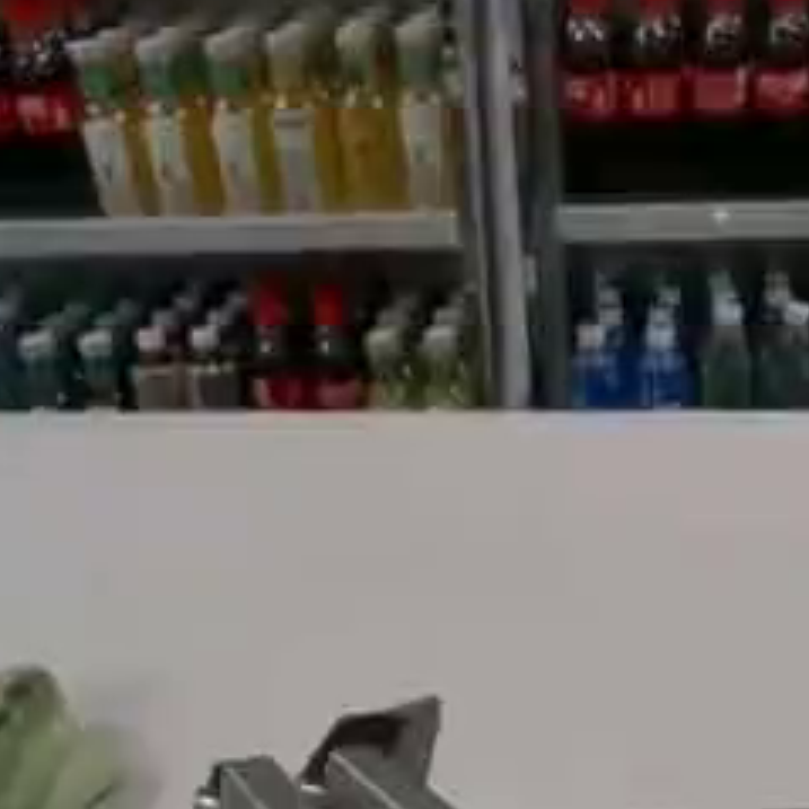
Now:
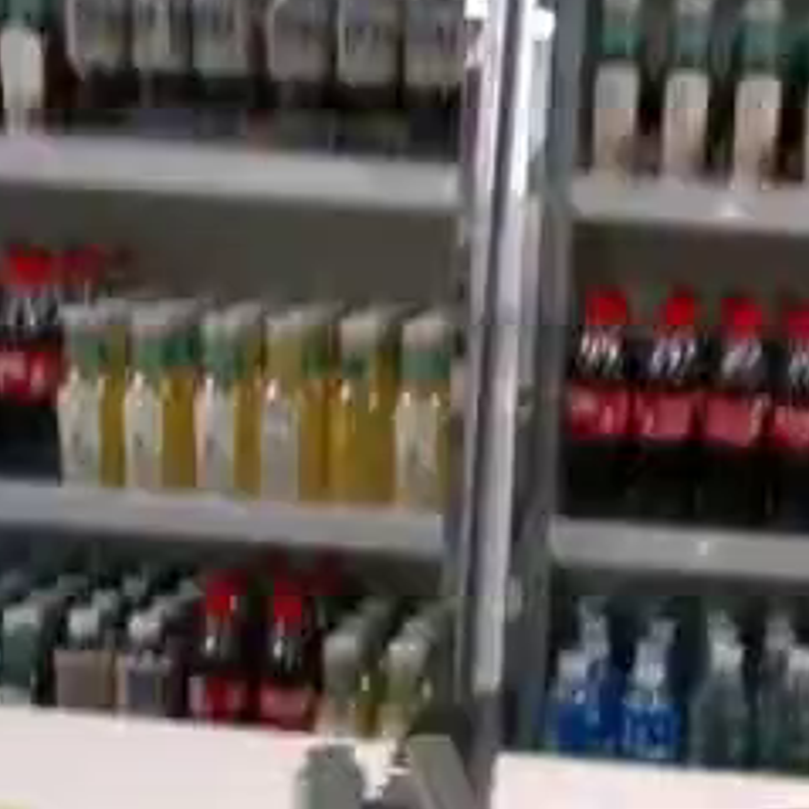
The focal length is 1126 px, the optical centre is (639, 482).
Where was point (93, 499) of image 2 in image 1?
[134, 227]
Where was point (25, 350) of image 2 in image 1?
[43, 89]
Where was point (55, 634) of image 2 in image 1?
[127, 351]
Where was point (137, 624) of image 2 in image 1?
[196, 335]
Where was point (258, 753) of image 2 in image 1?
[334, 422]
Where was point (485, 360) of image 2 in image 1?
[477, 51]
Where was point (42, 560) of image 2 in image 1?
[99, 287]
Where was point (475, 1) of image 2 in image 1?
out of view
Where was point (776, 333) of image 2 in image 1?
out of view
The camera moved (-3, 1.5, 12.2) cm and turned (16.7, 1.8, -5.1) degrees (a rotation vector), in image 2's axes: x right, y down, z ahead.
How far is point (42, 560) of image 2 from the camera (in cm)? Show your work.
Same point in image 1: (99, 287)
Lens distortion: small
With the camera's turn undone = (99, 287) rotated by (-16.7, -1.8, 5.1) degrees = (67, 568)
Disparity in x = 67 - 42 = 25 px
Pixels from centre = 67 - 639 = -572 px
Depth = (focal length × move right - pixels from centre × move ahead) / disparity = (1126 × (-3) - (-572) × 12.2) / 25 = (-3378 - (-6978.4)) / 25 = 3600.4 / 25 = 144.0 cm
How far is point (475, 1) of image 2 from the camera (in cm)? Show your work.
Same point in image 1: out of view, so can't triangulate
Depth by eye ≈ 104.4 cm
